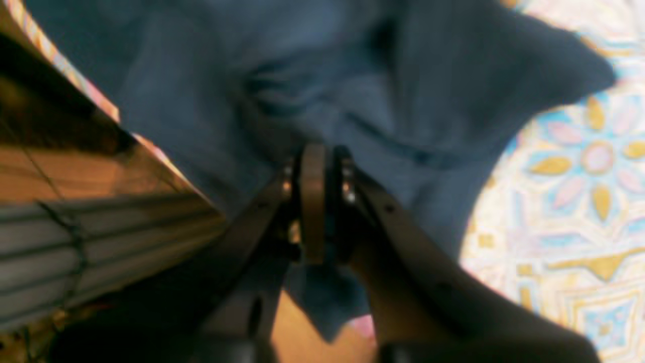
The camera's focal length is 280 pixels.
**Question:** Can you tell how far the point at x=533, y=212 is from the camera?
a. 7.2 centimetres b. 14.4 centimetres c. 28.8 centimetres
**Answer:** b

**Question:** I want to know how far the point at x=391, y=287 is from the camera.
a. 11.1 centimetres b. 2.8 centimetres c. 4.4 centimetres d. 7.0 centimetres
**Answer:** d

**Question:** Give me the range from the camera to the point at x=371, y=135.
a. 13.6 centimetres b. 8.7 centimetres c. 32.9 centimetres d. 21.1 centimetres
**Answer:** a

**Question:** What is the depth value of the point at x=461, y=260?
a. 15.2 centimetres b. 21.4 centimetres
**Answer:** a

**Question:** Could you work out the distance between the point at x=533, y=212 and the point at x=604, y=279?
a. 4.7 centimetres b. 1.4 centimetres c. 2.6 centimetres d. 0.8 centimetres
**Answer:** a

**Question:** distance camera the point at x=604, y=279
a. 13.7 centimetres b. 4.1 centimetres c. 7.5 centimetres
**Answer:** a

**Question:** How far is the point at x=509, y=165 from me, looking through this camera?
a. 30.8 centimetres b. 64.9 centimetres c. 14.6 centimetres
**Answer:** c

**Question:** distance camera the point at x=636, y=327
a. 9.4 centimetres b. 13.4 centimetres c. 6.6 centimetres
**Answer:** b

